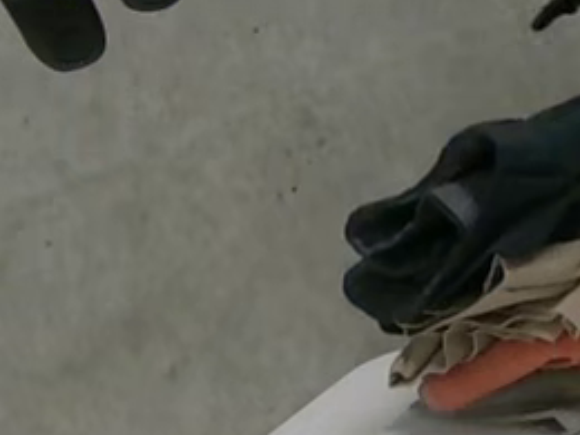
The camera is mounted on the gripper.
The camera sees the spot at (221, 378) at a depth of 87.2 cm.
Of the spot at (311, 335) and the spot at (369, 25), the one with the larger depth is the spot at (369, 25).
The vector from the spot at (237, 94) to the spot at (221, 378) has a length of 30.2 cm.
